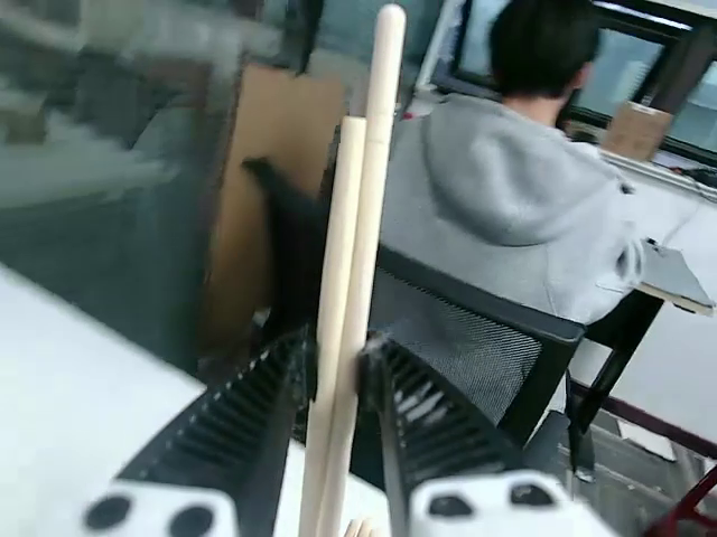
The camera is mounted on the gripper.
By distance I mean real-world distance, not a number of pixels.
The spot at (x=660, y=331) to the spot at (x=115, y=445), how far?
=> Approximately 184 centimetres.
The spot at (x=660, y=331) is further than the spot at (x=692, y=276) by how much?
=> Approximately 25 centimetres.
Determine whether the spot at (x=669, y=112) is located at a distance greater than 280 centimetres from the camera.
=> No.
